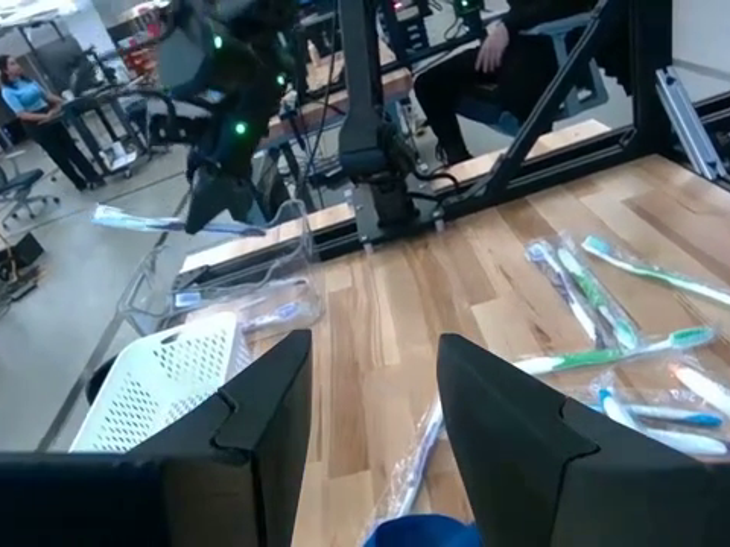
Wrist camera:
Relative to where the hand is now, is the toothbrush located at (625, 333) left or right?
right
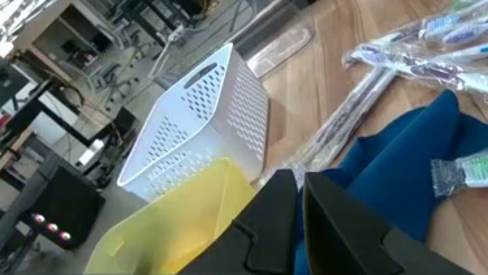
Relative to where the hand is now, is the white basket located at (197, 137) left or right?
left
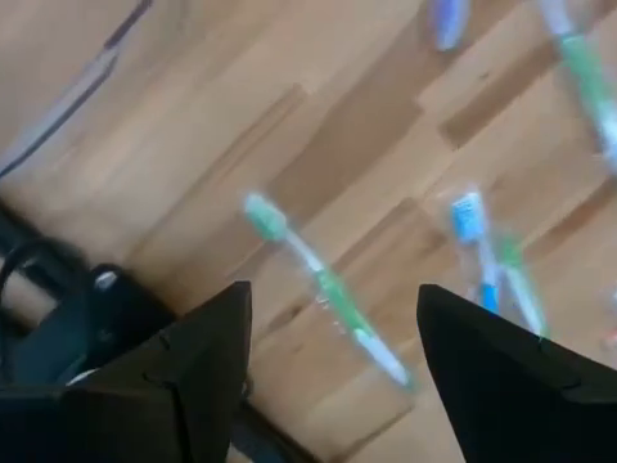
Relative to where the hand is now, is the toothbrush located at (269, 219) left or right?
left
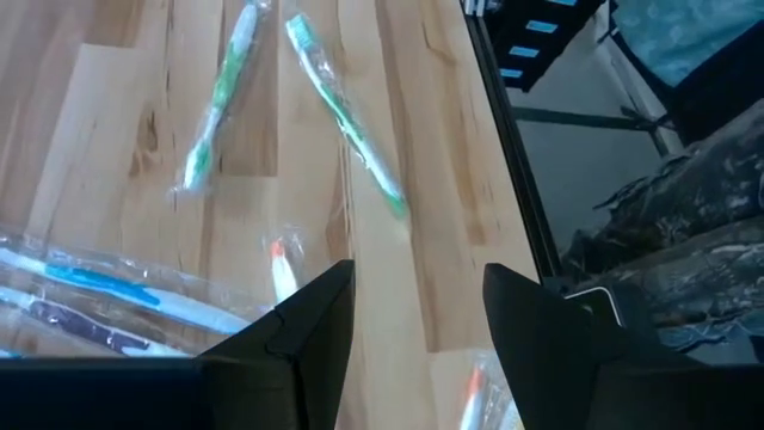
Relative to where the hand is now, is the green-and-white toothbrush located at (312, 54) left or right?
left
